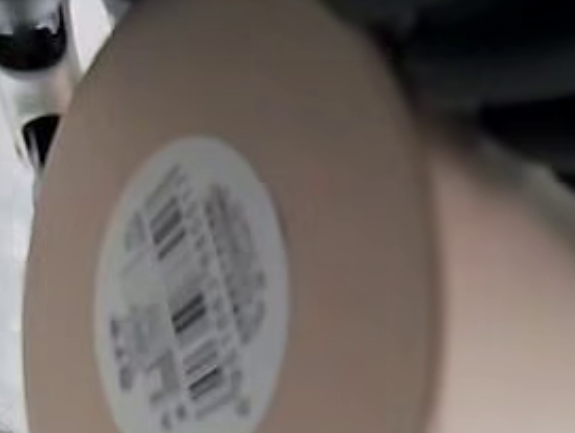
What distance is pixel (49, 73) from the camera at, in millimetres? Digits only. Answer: 117
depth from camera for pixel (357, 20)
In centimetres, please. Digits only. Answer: 6.9
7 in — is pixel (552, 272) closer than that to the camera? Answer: yes
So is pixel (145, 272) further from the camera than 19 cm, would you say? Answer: no
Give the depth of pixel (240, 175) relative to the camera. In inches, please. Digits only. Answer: 3.0
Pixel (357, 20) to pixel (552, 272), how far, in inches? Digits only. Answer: 1.2
